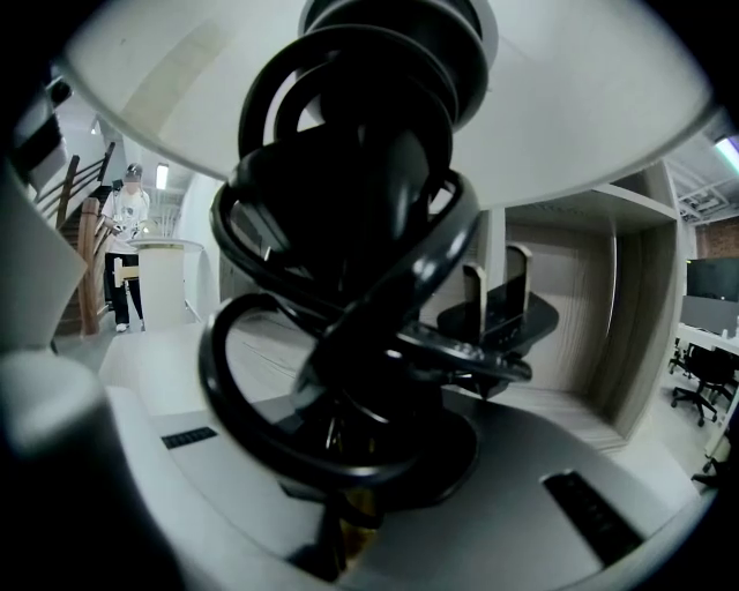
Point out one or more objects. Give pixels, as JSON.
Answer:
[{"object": "cord coils", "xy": [289, 345]}]

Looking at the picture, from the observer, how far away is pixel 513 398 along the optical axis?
14.3cm
